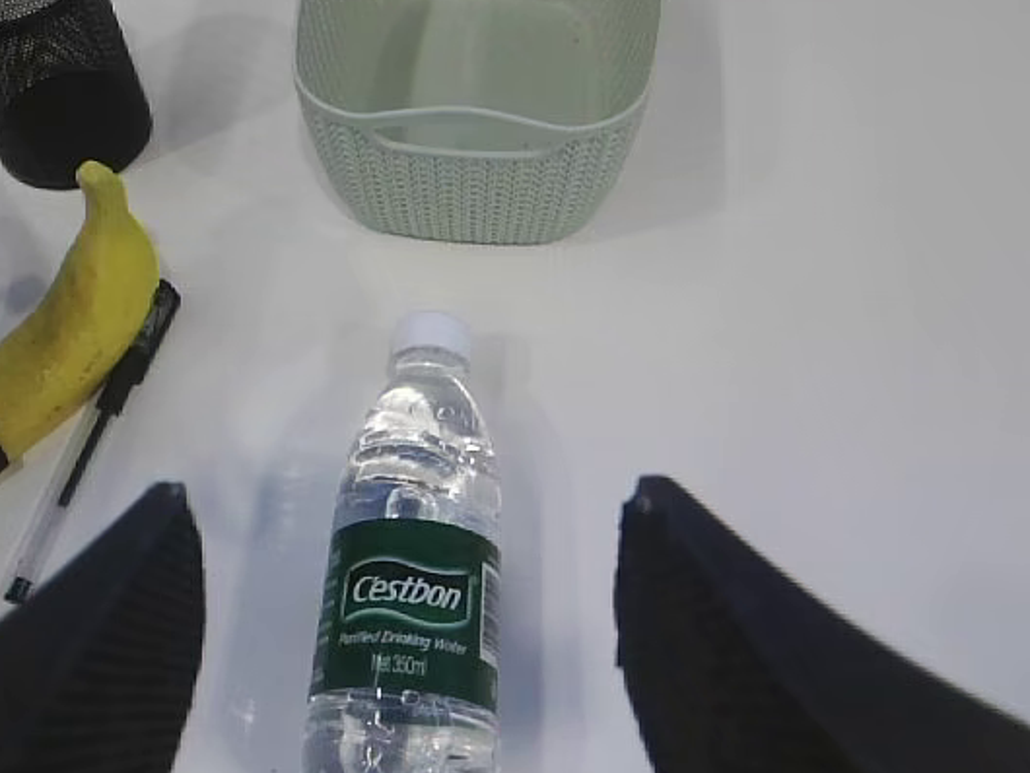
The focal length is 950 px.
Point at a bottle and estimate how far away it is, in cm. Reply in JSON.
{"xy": [401, 733], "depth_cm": 28.3}
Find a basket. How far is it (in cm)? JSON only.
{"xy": [479, 22], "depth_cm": 53.6}
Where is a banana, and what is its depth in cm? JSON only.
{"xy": [55, 358], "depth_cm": 38.0}
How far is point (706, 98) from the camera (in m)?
0.497
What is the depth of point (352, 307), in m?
0.433
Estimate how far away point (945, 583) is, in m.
0.351
